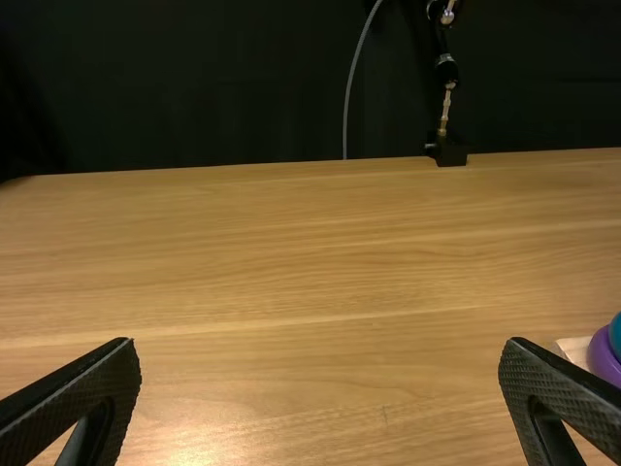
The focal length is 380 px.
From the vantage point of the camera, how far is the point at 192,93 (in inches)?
24.67

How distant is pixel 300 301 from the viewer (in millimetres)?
333

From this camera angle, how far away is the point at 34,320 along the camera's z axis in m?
0.316

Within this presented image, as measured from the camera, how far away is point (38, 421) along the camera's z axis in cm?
5.7

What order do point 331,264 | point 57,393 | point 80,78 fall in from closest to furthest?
point 57,393, point 331,264, point 80,78

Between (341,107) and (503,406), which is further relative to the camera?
(341,107)

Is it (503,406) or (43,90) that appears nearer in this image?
(503,406)

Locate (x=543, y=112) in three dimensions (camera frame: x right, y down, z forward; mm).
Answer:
(425, -220, 695)

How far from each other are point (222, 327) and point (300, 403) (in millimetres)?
94

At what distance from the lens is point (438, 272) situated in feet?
1.198

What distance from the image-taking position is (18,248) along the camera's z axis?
16.09 inches

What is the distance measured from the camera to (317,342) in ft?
0.962

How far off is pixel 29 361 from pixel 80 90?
49.4 centimetres

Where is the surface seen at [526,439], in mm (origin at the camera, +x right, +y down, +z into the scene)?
(41, 40, 73)

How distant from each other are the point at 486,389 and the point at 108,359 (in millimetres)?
254

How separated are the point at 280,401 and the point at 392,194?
33.0 cm

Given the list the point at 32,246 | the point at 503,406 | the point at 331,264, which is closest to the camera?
the point at 503,406

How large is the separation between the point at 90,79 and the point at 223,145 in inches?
9.04

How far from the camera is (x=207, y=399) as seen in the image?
253mm

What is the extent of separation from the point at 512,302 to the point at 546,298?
32 mm

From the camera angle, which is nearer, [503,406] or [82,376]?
[82,376]

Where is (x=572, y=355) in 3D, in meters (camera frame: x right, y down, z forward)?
(0.175, 0.084, 0.254)

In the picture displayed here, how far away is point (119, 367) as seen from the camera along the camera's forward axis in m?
0.074
